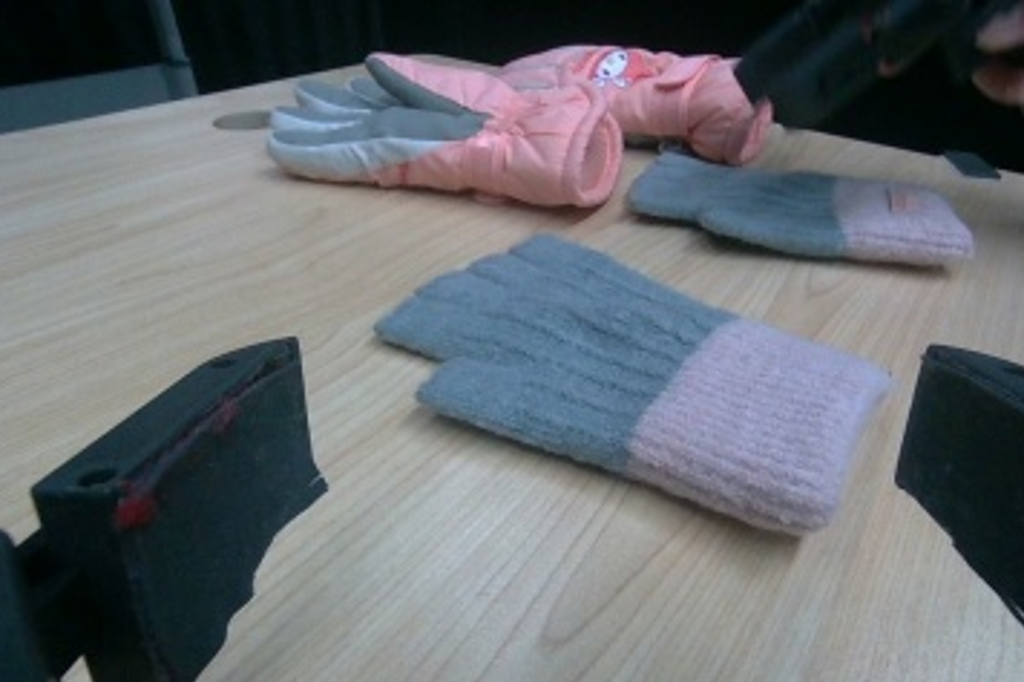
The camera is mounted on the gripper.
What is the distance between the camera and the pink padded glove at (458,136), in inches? 12.4
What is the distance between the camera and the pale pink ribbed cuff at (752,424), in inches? 6.5
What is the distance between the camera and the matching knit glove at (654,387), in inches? 7.2
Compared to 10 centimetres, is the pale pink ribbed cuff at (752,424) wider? Nope.
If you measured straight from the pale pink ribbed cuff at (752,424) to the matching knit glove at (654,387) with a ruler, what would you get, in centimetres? 3.0
